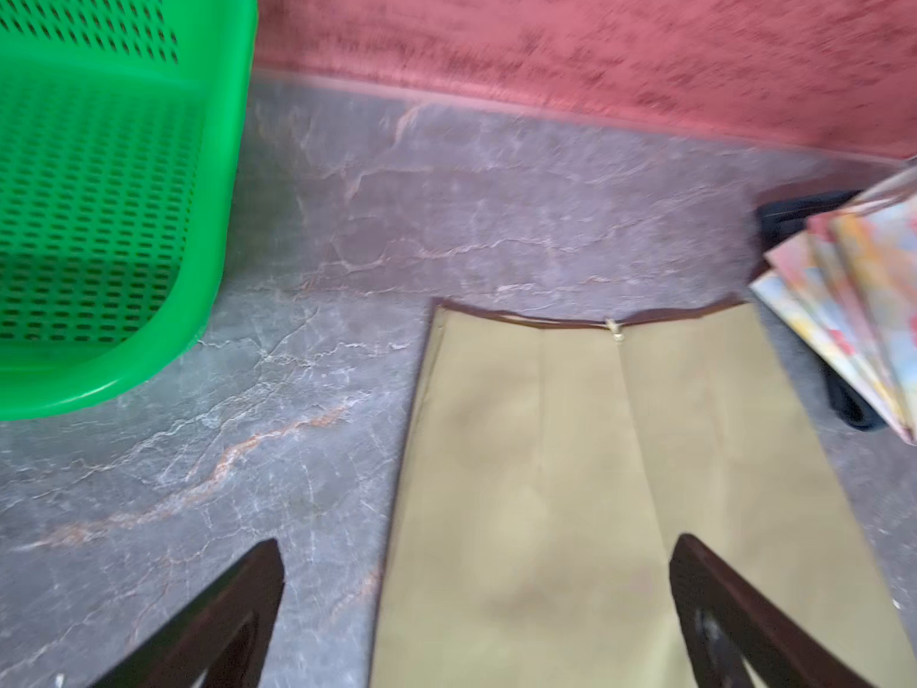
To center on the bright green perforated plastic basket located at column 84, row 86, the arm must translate left.
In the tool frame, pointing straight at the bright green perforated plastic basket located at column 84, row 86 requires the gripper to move up.
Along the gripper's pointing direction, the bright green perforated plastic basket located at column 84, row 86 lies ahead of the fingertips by 248 millimeters.
